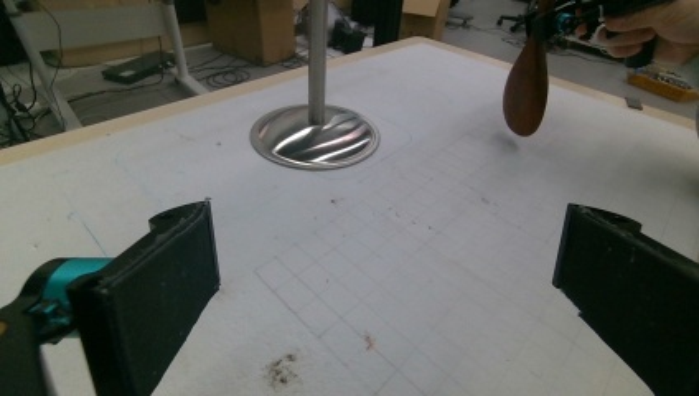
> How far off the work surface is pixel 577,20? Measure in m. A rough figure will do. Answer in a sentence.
Pixel 577,20 is 0.14 m above the work surface.
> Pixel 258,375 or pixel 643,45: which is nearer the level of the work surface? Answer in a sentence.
The one that's lower is pixel 258,375.
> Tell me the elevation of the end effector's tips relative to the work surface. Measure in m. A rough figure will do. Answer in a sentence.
To bring its tips level with the work surface, the hand must descend 0.14 m.
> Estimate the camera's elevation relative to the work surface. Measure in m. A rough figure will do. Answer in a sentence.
The camera is 0.21 m above the work surface.
